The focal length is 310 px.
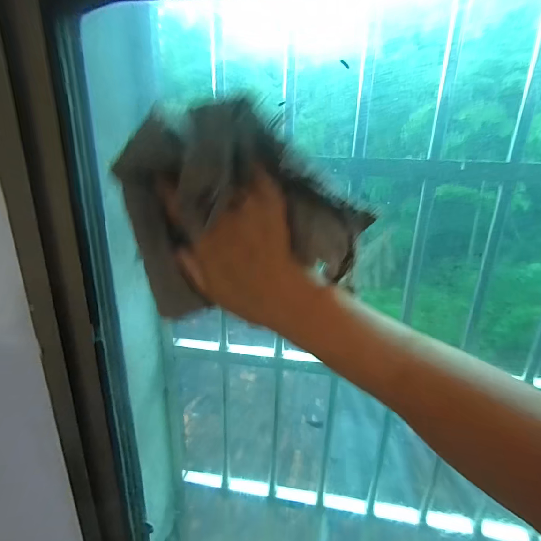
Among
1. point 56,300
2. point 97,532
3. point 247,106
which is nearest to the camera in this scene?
point 247,106

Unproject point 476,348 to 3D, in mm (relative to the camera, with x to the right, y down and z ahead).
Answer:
(332, 125, 504)

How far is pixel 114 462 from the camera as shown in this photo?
383 mm

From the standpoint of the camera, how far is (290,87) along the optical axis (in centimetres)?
44.2

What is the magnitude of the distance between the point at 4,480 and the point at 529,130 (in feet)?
3.29

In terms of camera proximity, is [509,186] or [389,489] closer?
[509,186]

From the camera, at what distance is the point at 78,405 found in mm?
355

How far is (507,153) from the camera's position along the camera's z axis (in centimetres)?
42.2

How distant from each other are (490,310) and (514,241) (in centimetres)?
11.0

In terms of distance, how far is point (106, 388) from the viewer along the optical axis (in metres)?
0.35

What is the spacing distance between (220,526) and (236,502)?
87 mm

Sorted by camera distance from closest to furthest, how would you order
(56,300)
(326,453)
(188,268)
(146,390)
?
(188,268) < (56,300) < (146,390) < (326,453)

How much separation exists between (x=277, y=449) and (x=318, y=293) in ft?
1.74

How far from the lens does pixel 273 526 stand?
44.18 inches

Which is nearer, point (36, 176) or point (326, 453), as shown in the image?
point (36, 176)

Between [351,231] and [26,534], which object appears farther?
[26,534]

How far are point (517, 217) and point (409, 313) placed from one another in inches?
7.94

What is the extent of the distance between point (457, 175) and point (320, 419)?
18.67 inches

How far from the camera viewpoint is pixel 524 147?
414mm

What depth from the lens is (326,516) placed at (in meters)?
1.11

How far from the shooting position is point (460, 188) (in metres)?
0.45

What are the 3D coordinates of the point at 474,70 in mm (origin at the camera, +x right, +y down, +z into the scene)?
(263, -258, 402)

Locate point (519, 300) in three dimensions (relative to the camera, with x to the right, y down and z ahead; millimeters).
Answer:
(381, 46, 478)
